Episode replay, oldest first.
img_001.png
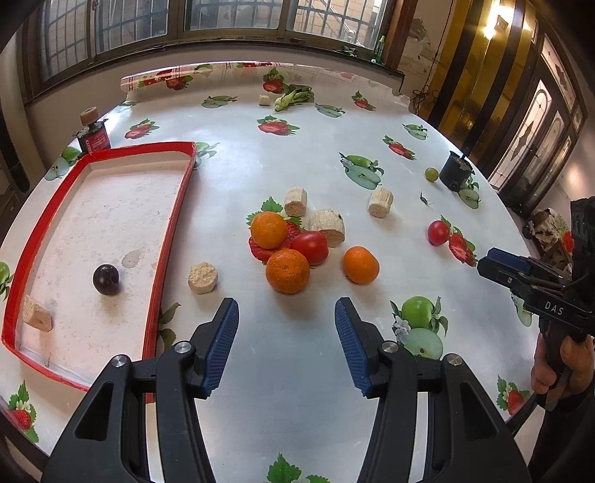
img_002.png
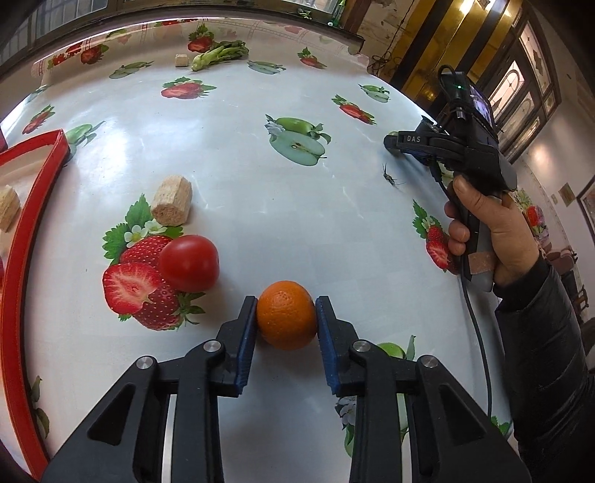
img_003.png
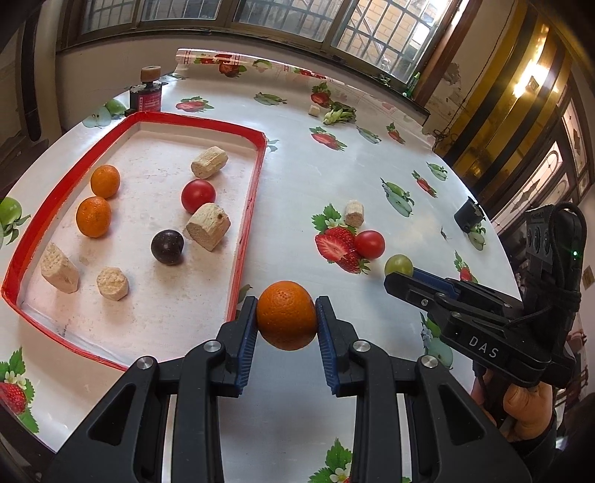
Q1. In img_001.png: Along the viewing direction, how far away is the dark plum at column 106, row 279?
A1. 150 millimetres

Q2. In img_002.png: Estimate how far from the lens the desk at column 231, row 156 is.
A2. 186 millimetres

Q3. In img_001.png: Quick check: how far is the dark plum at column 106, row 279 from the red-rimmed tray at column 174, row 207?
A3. 93 millimetres

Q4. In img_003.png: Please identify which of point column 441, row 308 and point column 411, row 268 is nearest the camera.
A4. point column 441, row 308

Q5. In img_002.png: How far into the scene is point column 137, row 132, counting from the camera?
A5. 174 millimetres

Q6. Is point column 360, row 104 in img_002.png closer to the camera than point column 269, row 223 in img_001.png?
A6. no

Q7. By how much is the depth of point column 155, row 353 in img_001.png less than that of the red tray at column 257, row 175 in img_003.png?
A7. 89 millimetres

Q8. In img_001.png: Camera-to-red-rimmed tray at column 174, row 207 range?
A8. 197 millimetres

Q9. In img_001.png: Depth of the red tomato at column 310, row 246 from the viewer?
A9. 200 millimetres

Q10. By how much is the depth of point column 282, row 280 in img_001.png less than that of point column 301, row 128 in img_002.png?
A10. 65 millimetres

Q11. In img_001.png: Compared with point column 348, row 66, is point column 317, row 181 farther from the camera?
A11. no

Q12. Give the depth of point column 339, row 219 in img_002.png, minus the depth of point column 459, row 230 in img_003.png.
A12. -216 millimetres

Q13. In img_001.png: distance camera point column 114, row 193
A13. 234 millimetres

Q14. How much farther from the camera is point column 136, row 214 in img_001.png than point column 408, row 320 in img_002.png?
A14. 67 millimetres

